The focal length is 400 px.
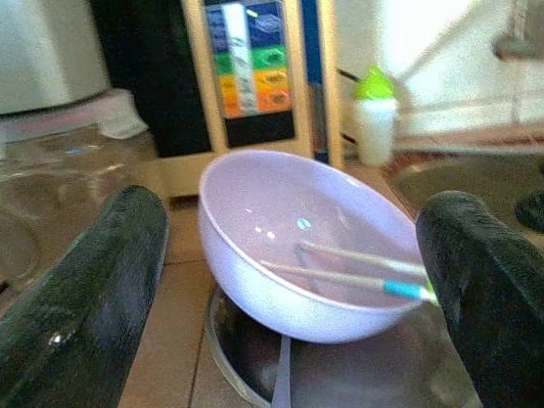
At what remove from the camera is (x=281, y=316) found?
0.187 metres

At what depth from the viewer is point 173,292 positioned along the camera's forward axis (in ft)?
0.975

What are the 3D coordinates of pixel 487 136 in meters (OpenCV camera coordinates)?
(0.291, -0.091, 0.533)

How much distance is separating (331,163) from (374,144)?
0.279 ft

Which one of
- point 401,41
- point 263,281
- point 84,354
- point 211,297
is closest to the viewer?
point 84,354

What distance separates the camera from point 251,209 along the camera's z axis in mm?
269

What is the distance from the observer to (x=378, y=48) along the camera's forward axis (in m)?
0.519

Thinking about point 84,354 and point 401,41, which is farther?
point 401,41

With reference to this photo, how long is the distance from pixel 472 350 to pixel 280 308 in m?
0.113

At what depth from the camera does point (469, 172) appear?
499mm

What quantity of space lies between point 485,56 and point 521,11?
0.215 ft

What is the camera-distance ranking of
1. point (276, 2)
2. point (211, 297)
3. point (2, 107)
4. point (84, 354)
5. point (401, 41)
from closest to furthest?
1. point (84, 354)
2. point (2, 107)
3. point (211, 297)
4. point (276, 2)
5. point (401, 41)

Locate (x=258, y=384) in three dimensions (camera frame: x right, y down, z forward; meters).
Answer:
(-0.007, 0.092, 0.201)

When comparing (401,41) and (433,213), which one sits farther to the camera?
(401,41)

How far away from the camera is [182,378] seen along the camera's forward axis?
224 mm

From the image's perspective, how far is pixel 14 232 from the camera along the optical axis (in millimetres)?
266

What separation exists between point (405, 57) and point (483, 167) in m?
0.177

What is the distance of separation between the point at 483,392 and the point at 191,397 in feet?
0.579

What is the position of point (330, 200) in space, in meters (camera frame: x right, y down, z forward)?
(0.043, -0.003, 0.294)

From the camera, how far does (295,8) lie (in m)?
0.346

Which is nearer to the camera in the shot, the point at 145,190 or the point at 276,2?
the point at 145,190

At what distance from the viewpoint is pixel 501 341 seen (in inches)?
2.69

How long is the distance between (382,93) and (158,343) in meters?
0.346
